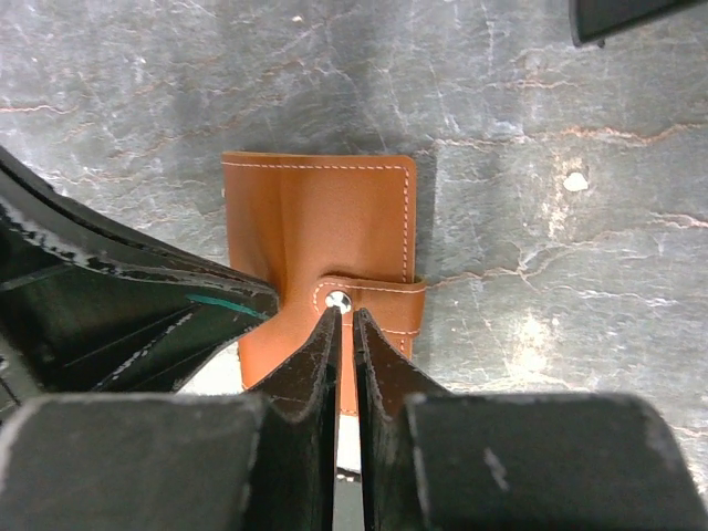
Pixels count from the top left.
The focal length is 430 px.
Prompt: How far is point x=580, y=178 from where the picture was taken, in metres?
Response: 0.144 metres

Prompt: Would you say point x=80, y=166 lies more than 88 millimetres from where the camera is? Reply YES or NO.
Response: YES

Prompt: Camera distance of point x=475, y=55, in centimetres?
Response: 14.2 centimetres

